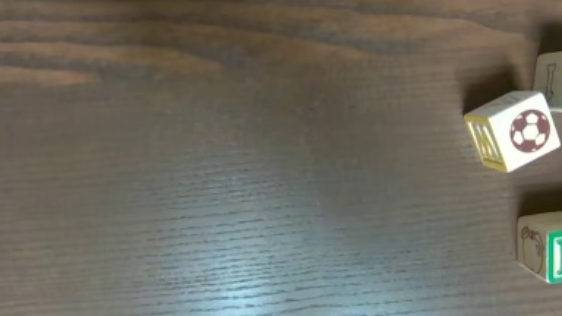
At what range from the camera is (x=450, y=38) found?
24.6 cm

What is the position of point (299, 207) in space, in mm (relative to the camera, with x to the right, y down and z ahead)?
(10, 26, 254)

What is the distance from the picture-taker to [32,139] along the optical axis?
0.244 metres

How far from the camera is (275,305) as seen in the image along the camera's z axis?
0.853ft

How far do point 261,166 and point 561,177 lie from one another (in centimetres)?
17.0

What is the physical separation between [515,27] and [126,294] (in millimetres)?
251

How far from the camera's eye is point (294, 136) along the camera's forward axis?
0.249m

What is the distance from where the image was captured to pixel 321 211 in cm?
25.5

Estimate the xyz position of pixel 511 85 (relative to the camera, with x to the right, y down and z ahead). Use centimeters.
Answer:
(12.5, -3.9, 25.0)

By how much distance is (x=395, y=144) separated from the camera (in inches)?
9.91

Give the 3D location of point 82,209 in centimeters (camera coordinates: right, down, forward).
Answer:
(-10.0, 2.7, 24.9)

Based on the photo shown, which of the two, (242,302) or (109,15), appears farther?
(242,302)

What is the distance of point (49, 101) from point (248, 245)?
121mm

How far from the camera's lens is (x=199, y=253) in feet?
0.835

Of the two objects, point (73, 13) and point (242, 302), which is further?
point (242, 302)

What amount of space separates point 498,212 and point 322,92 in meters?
0.121

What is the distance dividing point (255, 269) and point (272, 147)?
0.221ft

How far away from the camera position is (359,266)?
25.9 cm

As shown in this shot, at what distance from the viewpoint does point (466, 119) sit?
0.249m

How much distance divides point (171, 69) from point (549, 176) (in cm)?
21.3
